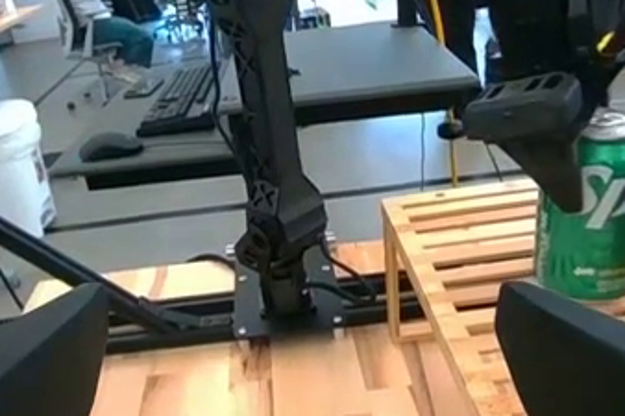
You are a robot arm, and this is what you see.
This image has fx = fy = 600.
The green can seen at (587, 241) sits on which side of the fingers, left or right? Right
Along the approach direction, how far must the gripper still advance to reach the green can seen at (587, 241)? 10.1 inches
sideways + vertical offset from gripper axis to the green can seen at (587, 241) Right 8.1 inches, down 4.1 inches
